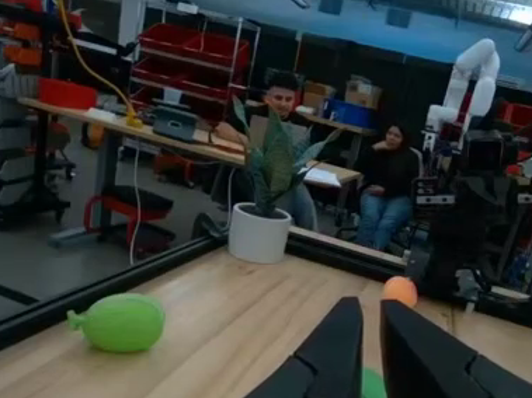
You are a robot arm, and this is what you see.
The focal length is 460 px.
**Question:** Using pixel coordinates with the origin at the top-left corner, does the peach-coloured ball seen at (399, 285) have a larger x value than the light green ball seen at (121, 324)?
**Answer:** Yes

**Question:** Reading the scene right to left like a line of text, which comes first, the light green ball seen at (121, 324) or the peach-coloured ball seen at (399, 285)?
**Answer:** The peach-coloured ball

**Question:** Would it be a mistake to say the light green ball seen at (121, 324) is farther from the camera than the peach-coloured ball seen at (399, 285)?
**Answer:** Yes

